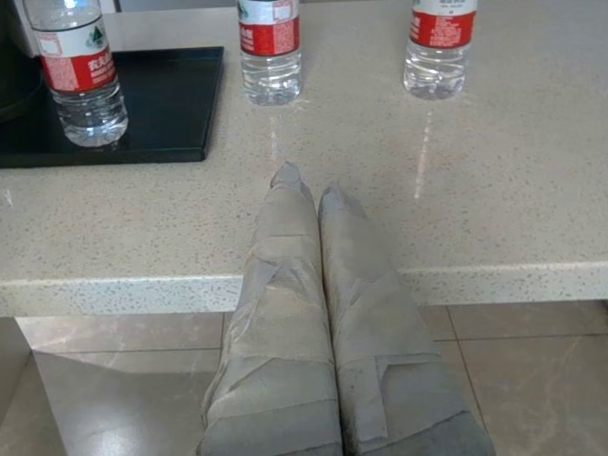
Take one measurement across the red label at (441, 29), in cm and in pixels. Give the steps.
Actual size ≈ 6.0 cm
Opposite edges: (411, 29), (472, 29)
Apparent size = 472 - 411 = 61 px
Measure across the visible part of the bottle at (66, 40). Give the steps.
Actual size ≈ 5.9 cm
Opposite edges: (38, 47), (104, 31)
Apparent size = √((104 - 38)² + (47 - 31)²) = 68 px
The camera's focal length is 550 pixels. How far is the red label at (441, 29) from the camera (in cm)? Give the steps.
Depth = focal length × actual size / apparent size = 550 × 6.0 / 61 = 54.1 cm
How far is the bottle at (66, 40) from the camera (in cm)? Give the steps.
Depth = focal length × actual size / apparent size = 550 × 5.9 / 68 = 47.7 cm
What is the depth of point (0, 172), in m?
0.520
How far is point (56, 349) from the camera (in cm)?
141.8
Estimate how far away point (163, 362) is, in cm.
137.6
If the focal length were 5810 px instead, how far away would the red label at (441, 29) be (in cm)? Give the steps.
Depth = focal length × actual size / apparent size = 5810 × 6.0 / 61 = 571.5 cm
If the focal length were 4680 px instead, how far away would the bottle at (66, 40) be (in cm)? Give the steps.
Depth = focal length × actual size / apparent size = 4680 × 5.9 / 68 = 406.1 cm
